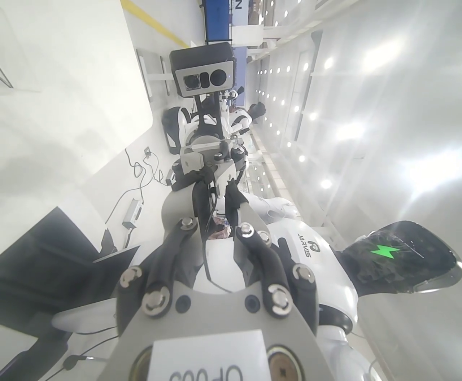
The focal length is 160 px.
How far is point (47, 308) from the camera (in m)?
0.553
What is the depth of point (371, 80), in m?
3.640
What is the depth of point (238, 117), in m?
2.260
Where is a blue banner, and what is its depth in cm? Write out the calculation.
Location: (220, 10)
Edges: (205, 20), (229, 19)
Size in pixels = √((229 - 205)² + (20 - 19)²) = 24 px
Actual size ≈ 72.8 cm
Distance = focal length · actual size / size in pixels = 160 · 72.8 / 24 = 485.3 cm
